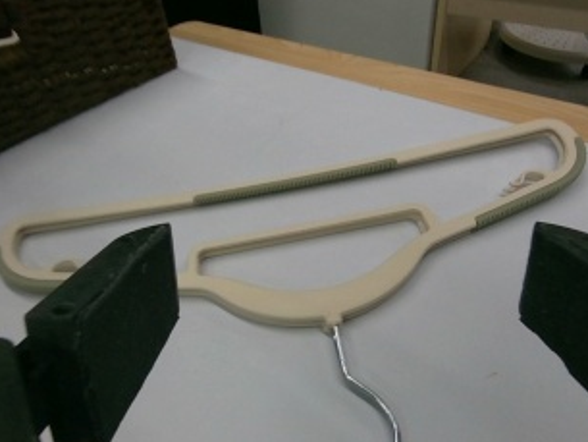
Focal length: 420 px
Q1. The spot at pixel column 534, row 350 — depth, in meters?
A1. 0.199 meters

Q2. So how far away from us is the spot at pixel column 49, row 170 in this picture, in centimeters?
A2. 35.8 centimeters

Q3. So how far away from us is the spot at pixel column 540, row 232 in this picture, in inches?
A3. 3.5 inches

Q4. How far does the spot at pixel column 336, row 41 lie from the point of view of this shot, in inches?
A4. 62.7 inches

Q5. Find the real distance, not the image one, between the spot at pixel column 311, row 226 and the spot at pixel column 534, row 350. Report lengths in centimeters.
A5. 14.1 centimeters

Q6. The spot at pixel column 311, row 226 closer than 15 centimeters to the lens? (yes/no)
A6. no

